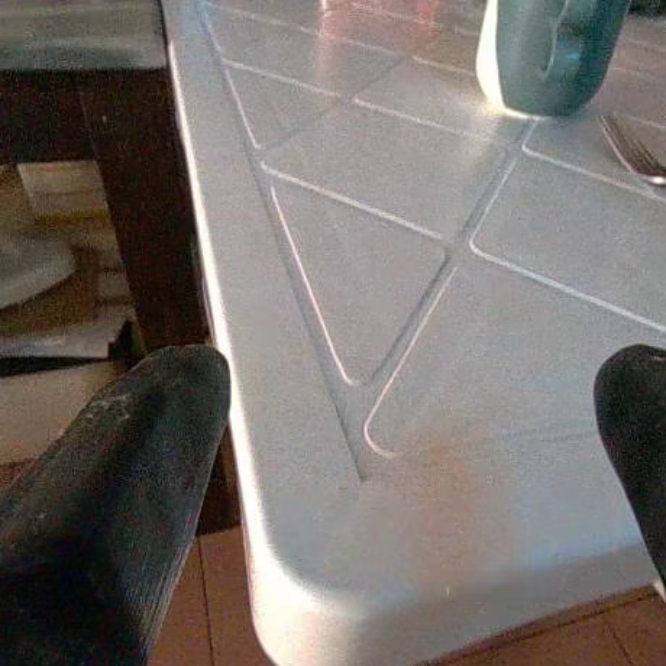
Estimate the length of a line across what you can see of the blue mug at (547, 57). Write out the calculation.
Actual size ≈ 7.3 cm
Opposite edges: (477, 57), (610, 57)
Apparent size = 610 − 477 = 133 px
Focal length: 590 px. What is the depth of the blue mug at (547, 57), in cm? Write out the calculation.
Depth = focal length × actual size ÷ apparent size = 590 × 7.3 ÷ 133 = 32.4 cm
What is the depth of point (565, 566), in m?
0.130
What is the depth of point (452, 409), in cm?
16.0
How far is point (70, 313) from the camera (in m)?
0.860
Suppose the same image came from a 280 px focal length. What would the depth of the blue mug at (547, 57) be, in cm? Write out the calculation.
Depth = focal length × actual size ÷ apparent size = 280 × 7.3 ÷ 133 = 15.4 cm
